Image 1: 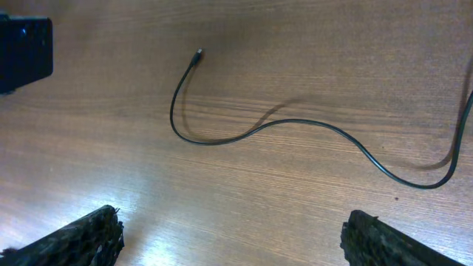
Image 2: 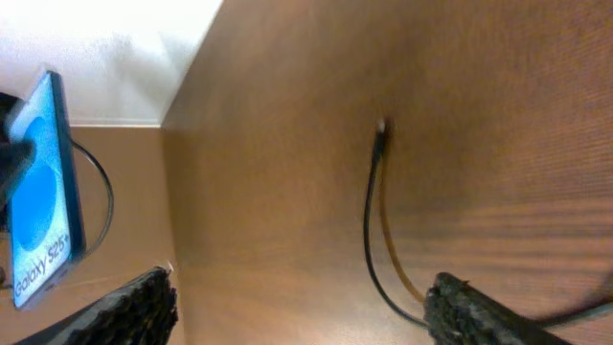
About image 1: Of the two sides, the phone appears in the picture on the left.
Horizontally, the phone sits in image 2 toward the left.
